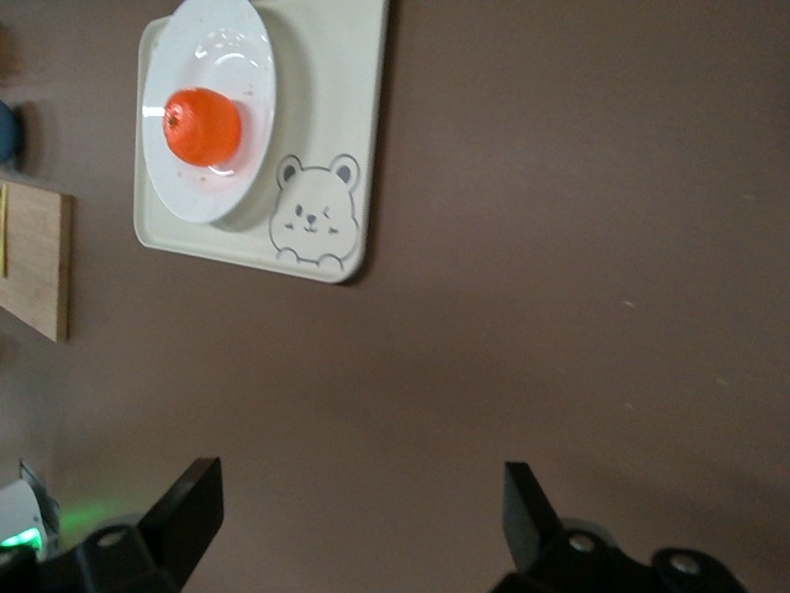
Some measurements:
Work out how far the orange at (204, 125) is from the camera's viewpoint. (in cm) 44.1 cm
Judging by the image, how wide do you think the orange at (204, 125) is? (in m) 0.071 m
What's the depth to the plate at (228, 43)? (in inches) 18.7 in
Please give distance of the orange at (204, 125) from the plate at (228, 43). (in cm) 10.2 cm
